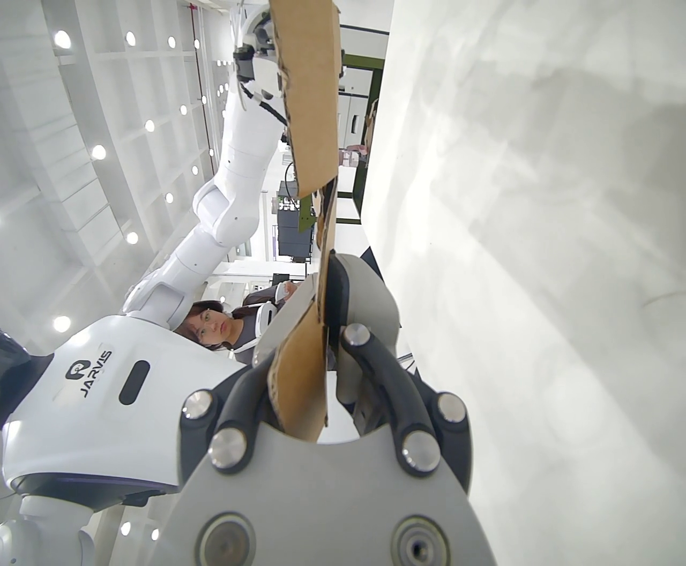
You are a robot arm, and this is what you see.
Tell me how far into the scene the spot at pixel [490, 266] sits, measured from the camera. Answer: 0.254 metres
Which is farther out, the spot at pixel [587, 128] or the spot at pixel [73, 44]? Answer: the spot at pixel [73, 44]
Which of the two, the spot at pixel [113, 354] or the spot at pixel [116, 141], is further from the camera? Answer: the spot at pixel [116, 141]
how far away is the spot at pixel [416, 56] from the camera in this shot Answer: 0.403 metres
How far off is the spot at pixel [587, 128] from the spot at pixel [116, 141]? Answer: 6.189 metres
